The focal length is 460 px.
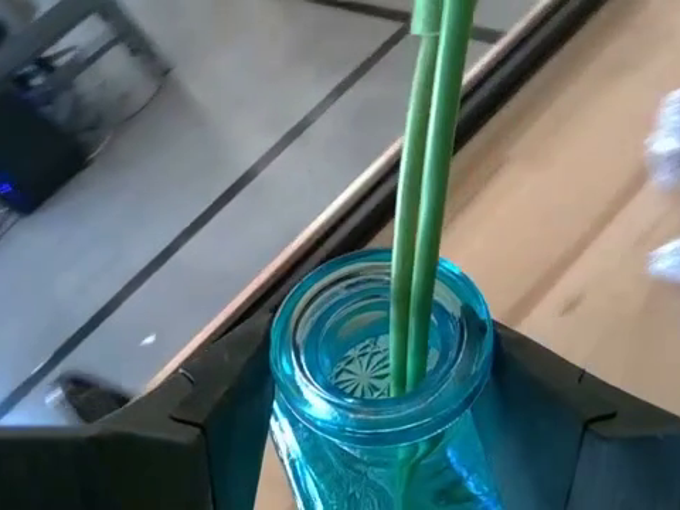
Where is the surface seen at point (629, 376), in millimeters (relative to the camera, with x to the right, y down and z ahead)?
(116, 48, 184)

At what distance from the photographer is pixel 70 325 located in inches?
71.98

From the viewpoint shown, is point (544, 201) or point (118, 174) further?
point (118, 174)

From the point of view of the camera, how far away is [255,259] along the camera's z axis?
5.278 feet

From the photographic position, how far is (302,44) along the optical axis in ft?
7.54

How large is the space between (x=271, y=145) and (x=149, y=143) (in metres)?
0.85

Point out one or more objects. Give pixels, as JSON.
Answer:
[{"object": "blue glass vase", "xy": [383, 374]}]

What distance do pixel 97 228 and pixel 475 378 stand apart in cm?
237.1

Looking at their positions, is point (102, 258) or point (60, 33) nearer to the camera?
point (102, 258)

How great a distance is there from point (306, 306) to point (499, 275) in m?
0.15

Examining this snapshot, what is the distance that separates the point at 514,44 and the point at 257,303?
226 mm

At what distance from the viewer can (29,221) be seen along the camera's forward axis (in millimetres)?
2450

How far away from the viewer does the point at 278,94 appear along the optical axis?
84.26 inches

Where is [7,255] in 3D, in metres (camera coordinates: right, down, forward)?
(-1.744, 0.004, 2.348)

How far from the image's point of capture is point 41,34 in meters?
2.37

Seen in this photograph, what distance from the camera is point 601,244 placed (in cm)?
21.8

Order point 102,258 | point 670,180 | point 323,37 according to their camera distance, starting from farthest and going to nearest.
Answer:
point 323,37
point 102,258
point 670,180

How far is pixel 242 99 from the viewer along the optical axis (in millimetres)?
2240
